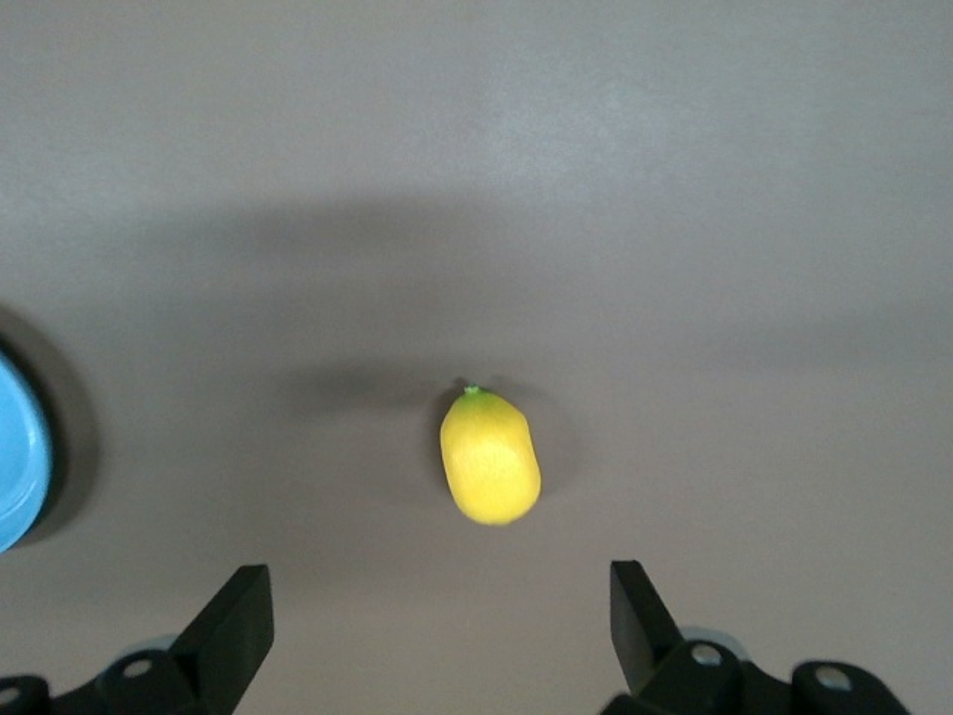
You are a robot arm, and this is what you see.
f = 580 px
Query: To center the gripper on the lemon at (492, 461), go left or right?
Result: right
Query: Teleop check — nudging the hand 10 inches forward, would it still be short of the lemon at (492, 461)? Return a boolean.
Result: false
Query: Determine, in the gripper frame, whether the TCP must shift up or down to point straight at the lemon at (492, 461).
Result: down
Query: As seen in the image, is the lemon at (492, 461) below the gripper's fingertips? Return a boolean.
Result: false
